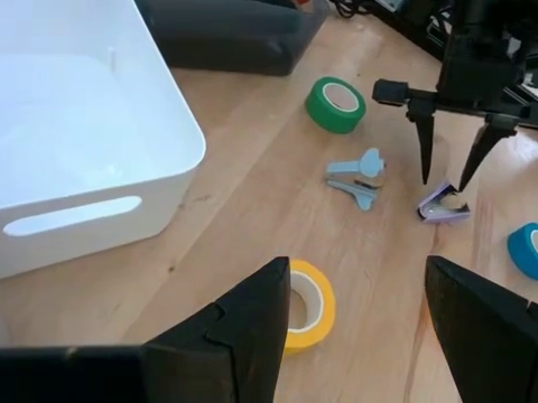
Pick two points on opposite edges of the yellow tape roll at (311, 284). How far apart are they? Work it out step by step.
Real size ≈ 5.5 cm
Opposite edges: (308, 348), (314, 266)
Size in pixels = sqrt((314 - 308)^2 + (348 - 266)^2) = 82 px
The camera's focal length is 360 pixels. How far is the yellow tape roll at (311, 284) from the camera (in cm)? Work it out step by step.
Depth = focal length * real size / size in pixels = 360 * 5.5 / 82 = 24.1 cm
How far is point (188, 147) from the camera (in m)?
0.214
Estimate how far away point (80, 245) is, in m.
0.206
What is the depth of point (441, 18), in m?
0.603
